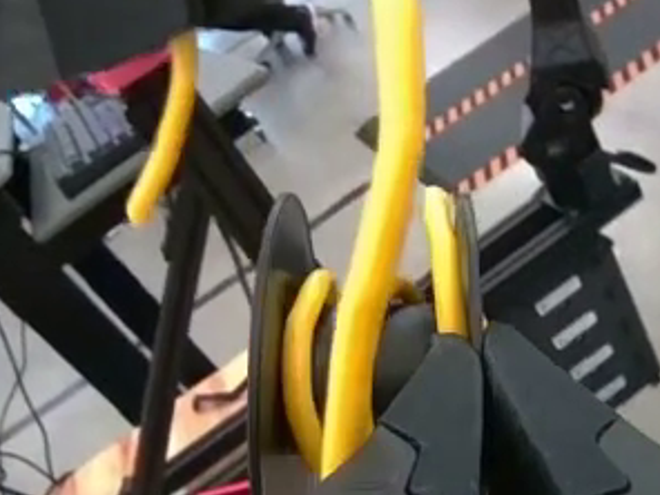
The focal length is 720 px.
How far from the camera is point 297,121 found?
136.78 inches

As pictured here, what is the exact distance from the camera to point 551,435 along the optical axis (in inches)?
2.72

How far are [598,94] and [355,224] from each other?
1.88 meters

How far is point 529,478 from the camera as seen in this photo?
0.236ft

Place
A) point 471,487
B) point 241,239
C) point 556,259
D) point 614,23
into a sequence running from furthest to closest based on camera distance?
point 614,23
point 556,259
point 241,239
point 471,487

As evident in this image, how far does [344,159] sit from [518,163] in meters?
0.88

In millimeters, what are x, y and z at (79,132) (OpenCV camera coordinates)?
(-350, -163, 1065)

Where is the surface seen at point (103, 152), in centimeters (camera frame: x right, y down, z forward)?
(-27.4, -11.7, 92.2)

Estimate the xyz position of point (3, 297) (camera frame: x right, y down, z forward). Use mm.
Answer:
(-392, 60, 925)

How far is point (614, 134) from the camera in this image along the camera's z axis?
202.2 centimetres

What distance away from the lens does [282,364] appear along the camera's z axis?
0.12 metres

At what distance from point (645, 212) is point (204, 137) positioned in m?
1.50

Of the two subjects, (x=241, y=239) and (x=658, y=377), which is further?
(x=658, y=377)

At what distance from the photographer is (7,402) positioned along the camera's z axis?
268.8 centimetres

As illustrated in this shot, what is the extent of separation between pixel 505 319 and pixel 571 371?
0.278 ft

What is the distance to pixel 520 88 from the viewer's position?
2.54 m

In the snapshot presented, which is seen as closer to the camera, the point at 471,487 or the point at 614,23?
the point at 471,487

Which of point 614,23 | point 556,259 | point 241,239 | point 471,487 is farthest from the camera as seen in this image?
point 614,23

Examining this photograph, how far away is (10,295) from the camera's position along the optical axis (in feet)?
3.04

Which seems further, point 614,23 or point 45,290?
point 614,23

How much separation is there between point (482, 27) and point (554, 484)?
3328mm

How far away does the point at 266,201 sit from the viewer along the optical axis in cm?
51.7

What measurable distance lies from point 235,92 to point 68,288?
326 mm
